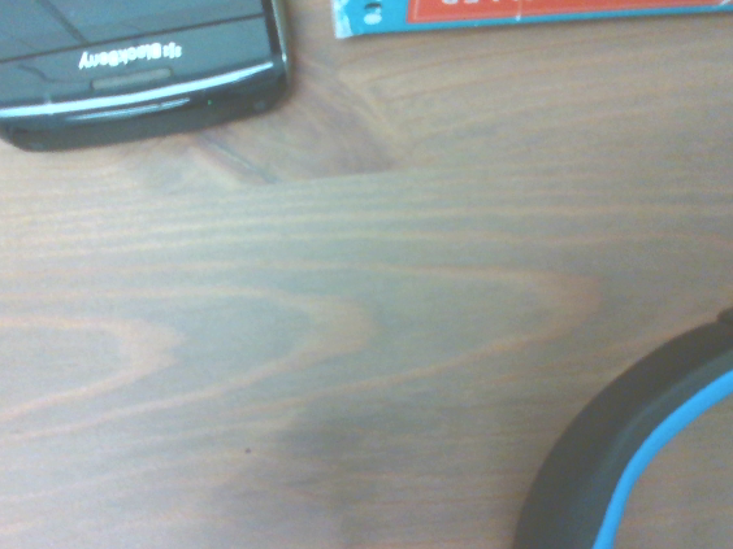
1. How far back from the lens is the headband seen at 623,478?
5.2 in.
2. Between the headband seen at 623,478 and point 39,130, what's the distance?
4.9 in.
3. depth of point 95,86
5.9 in.
